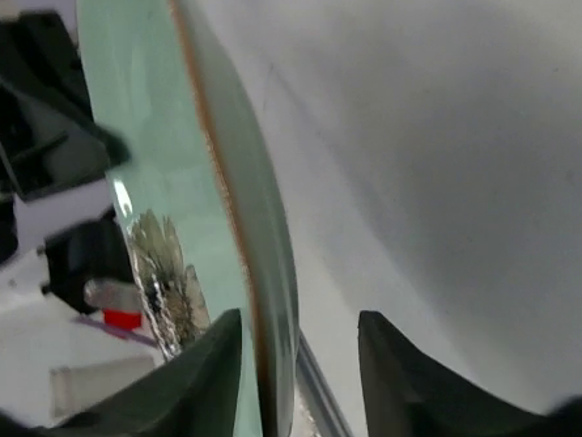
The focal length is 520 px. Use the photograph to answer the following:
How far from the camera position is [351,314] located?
33.8 centimetres

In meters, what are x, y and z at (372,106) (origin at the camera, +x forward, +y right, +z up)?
(0.297, 0.047, 0.064)

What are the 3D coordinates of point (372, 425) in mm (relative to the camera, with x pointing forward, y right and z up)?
(113, 18, -47)

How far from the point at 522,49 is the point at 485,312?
0.373 feet

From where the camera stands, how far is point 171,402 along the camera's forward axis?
0.260 feet

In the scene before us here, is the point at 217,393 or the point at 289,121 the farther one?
the point at 289,121

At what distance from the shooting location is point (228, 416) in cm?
11.1

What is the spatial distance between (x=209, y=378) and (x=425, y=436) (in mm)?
43

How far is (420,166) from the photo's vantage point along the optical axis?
26.4 cm

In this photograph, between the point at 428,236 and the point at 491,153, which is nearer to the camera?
the point at 491,153

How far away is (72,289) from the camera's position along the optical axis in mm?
478

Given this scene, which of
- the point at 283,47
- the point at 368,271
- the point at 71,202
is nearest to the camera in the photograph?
the point at 368,271

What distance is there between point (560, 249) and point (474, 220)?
0.04m

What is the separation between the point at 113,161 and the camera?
25.0 cm

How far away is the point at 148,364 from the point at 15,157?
76.3 cm

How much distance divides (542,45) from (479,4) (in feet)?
0.13

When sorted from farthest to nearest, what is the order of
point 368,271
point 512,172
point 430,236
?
point 368,271 → point 430,236 → point 512,172

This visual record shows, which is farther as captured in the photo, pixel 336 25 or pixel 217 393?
pixel 336 25

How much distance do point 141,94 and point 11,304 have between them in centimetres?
34.7

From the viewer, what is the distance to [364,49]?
299 mm

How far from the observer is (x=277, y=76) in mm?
405

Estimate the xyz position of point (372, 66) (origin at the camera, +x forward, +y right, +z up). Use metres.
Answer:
(0.293, 0.046, 0.086)

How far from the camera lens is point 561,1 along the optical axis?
186mm
